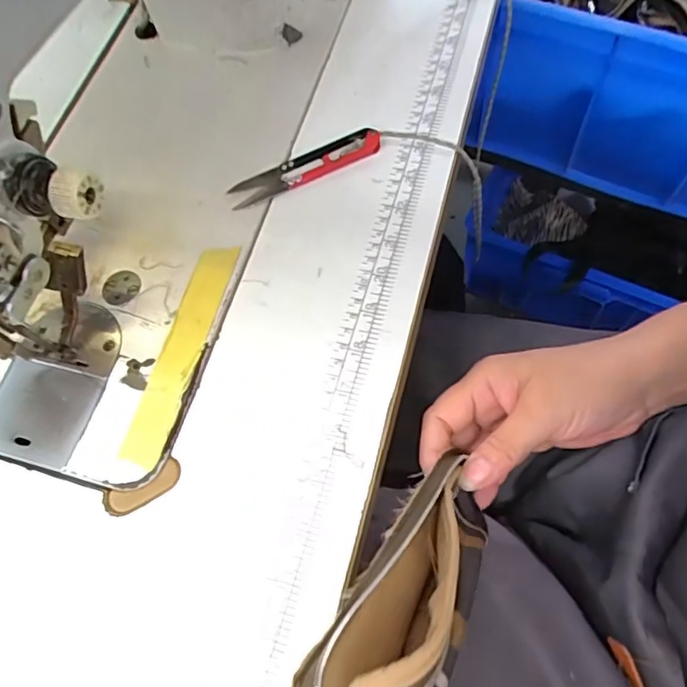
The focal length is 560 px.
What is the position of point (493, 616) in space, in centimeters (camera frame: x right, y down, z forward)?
(9.4, 17.1, 34.9)

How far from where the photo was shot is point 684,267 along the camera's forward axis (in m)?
0.816

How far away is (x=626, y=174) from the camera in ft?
2.027

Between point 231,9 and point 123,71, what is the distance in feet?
0.326

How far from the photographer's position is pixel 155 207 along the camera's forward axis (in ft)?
1.226

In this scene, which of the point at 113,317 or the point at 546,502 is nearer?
the point at 113,317

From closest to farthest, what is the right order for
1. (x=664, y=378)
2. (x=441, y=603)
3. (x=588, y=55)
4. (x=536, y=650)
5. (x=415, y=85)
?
(x=441, y=603), (x=664, y=378), (x=536, y=650), (x=415, y=85), (x=588, y=55)

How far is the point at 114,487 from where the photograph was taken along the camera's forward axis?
0.302 meters

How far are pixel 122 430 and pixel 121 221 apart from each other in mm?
147

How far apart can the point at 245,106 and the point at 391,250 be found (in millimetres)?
164

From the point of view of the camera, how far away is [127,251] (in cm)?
36.2

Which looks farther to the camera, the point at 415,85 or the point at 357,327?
the point at 415,85

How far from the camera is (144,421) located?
31.5 centimetres

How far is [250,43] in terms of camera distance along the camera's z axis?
41.8 cm

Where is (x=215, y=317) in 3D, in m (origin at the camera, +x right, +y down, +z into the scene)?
(-0.077, -0.016, 0.336)

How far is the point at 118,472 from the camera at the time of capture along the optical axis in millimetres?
304

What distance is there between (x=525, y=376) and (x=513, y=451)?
1.63 inches

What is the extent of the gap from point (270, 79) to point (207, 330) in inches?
8.16

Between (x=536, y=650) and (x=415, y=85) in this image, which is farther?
(x=415, y=85)

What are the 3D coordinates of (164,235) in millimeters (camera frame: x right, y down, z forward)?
(-116, -70, 362)

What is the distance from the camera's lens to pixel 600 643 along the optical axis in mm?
327

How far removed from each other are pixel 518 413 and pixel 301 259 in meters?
0.156

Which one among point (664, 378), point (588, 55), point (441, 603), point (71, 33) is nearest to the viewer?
point (441, 603)
